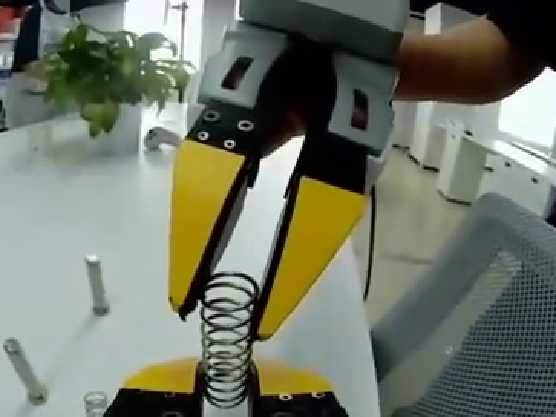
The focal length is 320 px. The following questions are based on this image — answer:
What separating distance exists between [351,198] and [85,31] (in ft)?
2.616

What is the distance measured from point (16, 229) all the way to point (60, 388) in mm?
286

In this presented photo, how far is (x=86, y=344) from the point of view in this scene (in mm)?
211

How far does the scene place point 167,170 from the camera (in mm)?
625

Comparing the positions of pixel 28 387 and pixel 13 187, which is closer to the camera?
pixel 28 387

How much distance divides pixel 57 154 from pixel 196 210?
0.802 m

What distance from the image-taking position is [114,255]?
33.0 cm

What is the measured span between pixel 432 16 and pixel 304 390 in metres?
5.611

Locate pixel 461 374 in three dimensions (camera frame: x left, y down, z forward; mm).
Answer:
(-142, 121, 190)

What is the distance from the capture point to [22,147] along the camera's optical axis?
0.704 m

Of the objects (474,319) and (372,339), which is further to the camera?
(372,339)

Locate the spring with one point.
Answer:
(228, 342)

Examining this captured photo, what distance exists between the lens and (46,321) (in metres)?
0.218

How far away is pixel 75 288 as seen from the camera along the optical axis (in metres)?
0.266

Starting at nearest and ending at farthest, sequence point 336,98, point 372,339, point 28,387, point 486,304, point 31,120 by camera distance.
point 336,98 < point 28,387 < point 486,304 < point 372,339 < point 31,120

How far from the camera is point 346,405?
20.1 centimetres

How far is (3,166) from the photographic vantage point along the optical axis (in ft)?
1.820

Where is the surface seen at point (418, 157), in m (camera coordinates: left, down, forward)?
(-2.245, -0.795, 4.744)
